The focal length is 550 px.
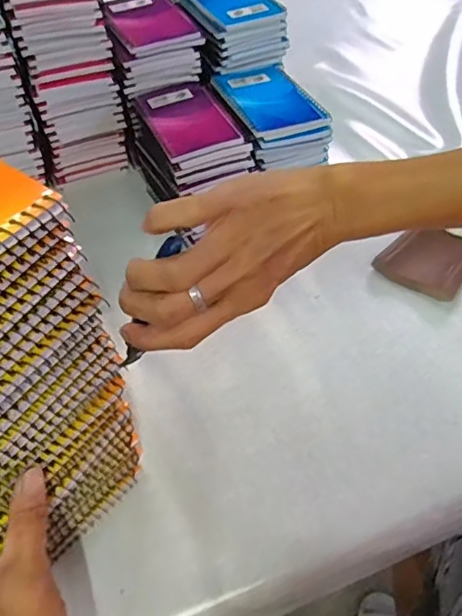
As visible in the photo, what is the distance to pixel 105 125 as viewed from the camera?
2.234 feet

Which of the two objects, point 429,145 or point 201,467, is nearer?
point 201,467

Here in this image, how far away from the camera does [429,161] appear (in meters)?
0.31

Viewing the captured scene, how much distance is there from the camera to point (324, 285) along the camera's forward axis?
597 mm

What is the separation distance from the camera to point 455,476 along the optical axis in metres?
0.46

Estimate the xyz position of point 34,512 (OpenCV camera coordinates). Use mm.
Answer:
(-111, 115, 331)

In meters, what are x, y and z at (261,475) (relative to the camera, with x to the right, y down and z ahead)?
(0.026, 0.137, 0.465)

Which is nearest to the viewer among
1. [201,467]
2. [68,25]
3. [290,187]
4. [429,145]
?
[290,187]

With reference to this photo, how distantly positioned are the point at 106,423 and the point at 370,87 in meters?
0.70

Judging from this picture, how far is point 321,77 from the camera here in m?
0.89

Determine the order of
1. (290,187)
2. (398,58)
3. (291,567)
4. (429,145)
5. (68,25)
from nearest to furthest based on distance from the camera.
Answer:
(290,187), (291,567), (68,25), (429,145), (398,58)

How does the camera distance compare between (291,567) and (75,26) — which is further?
(75,26)

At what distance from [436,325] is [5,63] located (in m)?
0.53

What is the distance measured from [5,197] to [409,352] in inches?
16.00

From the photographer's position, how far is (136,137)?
2.249ft

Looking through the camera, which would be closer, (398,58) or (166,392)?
(166,392)

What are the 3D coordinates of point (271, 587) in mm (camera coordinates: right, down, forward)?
(30, 204, 422)

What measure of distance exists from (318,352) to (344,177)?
0.851 feet

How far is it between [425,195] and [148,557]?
0.33 meters

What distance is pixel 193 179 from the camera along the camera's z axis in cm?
58.9

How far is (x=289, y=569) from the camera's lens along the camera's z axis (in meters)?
0.42

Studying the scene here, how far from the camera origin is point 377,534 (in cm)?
43.6

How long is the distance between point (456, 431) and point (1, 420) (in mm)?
368
